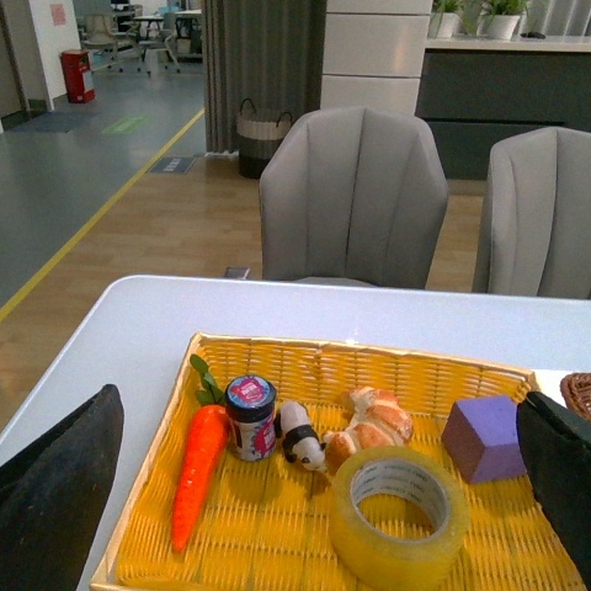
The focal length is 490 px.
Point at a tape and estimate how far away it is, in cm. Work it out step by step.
Position in the image: (388, 558)
Endpoints: (330, 518), (469, 518)
Size in pixels = 469 - 330 = 139 px
Physical size ~ 11.1 cm
Distance = focal length * physical size / size in pixels = 490 * 11.1 / 139 = 39.1 cm
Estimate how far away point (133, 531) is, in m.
0.381
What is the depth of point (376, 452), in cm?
44.7
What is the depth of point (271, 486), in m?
0.475
